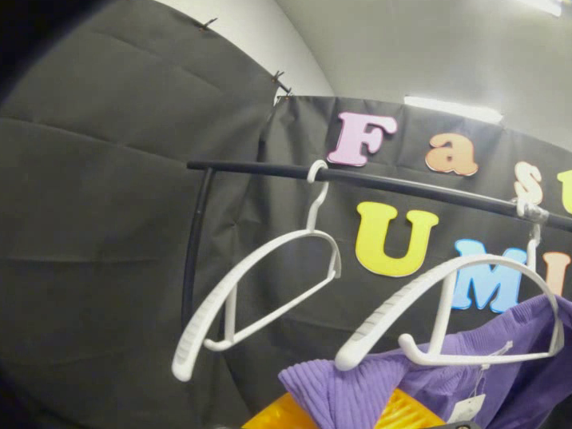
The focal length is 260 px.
> Judging by depth only, is the black clothes rail located at 430,189 nearer to the viewer than pixel 419,61?
[a] No
[b] Yes
b
> Which is nearer to us in this shot, pixel 444,106 or pixel 384,143?
[a] pixel 384,143
[b] pixel 444,106
a
> Camera-to-pixel 353,209 range?
[a] 177.7 centimeters
[b] 104.1 centimeters
b
> For the log: distance between pixel 419,61 and the black clothes rail located at 430,189?
[a] 152.3 centimeters
[b] 613.2 centimeters
[c] 1230.6 centimeters
[d] 305.6 centimeters
d
> Pixel 427,315 from pixel 260,182, distance?
[a] 181.5 centimeters
[b] 95.5 centimeters
b
> Quick check: how far is pixel 384,143 from pixel 353,209?
[a] 64.4 centimeters
[b] 41.9 centimeters
[c] 98.9 centimeters
[d] 27.3 centimeters
b
> Checking: how far is pixel 260,182 from my camera right now?
[a] 67.9 centimeters
[b] 115.8 centimeters
b
